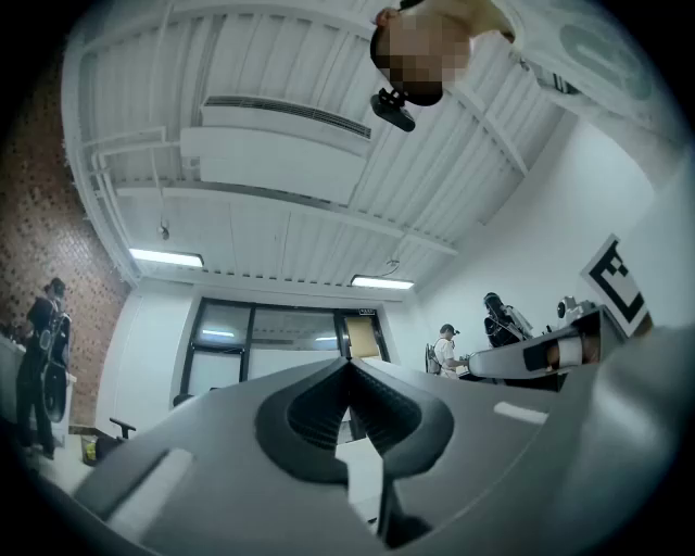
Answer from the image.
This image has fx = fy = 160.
**Is the surface at 487,229 nearer the camera than the surface at 325,308, or is it the reverse?**
The surface at 487,229

**Range to the surface at 419,211?**
6.9 ft

**What's the z-distance of the surface at 275,258 from the camera?**
7.9 ft

**How far off is the surface at 481,286 from whoever took this picture?**
7.5 ft

